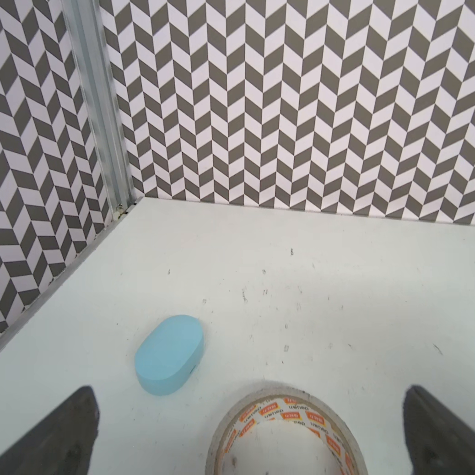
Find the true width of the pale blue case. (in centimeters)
About 4.4 cm
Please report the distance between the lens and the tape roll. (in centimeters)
About 21.3 cm
